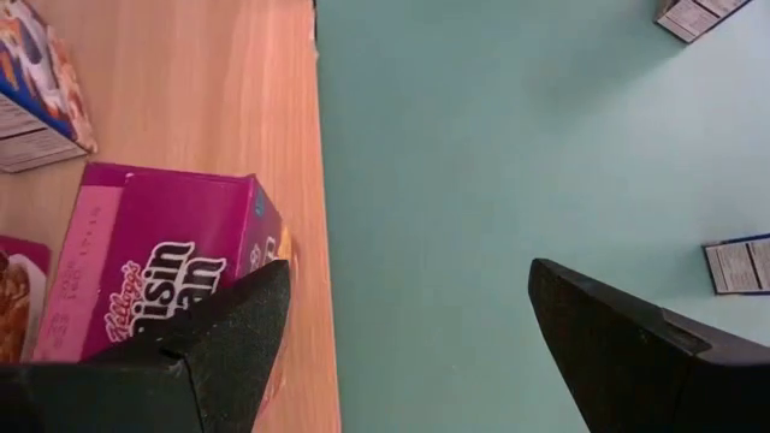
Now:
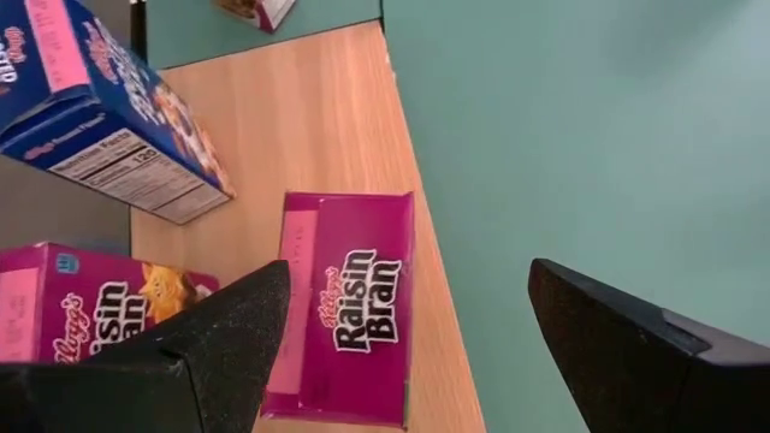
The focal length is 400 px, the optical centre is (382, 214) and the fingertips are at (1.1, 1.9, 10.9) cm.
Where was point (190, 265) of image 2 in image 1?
[11, 227]
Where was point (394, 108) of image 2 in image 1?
[308, 90]
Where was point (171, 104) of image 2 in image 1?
[12, 15]
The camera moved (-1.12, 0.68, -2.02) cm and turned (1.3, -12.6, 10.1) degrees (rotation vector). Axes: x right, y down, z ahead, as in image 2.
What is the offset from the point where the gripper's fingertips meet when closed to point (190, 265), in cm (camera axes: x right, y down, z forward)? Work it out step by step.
Match in image 1: (11, 227)
Lens distortion: small
Without the rotation = (11, 227) rotated by (-1.3, 12.6, -10.1) degrees = (155, 282)
Parallax in x = 155 - 190 = -35 px
Pixels from centre = 155 - 382 = -227 px
Depth = (focal length * move right - pixels from centre * move ahead) / parallax = (400 * (-1.12) - (-227) * (-2.02)) / (-35) = (-448 - 458.54) / (-35) = -906.54 / (-35) = 25.9 cm
Right of the camera: about -12.6 cm
Down from the camera: about 3.3 cm
From the fingertips = (right, down, depth) - fingertips = (-12.6, 3.3, 25.9) - (1.1, 1.9, 10.9) = (-13.7, 1.4, 15.0) cm
Between the fingers? no
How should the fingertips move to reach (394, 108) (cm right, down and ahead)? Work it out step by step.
Match in image 1: (308, 90)
Lens distortion: small
Without the rotation = (308, 90) rotated by (-1.3, 12.6, -10.1) degrees = (377, 109)
Parallax in x = 377 - 394 = -17 px
Pixels from centre = 377 - 382 = -5 px
Depth = (focal length * move right - pixels from centre * move ahead) / parallax = (400 * (-1.12) - (-5) * (-2.02)) / (-17) = (-448 - 10.1) / (-17) = -458.1 / (-17) = 26.9 cm
Right of the camera = (x - centre x) * depth / focal length = (394 - 382) * 26.9 / 400 = 0.8 cm
Down from the camera = (y - centre y) * depth / focal length = (108 - 214) * 26.9 / 400 = -7.1 cm
From the fingertips = (right, down, depth) - fingertips = (0.8, -7.1, 26.9) - (1.1, 1.9, 10.9) = (-0.3, -9.0, 16.0) cm
Between the fingers? no
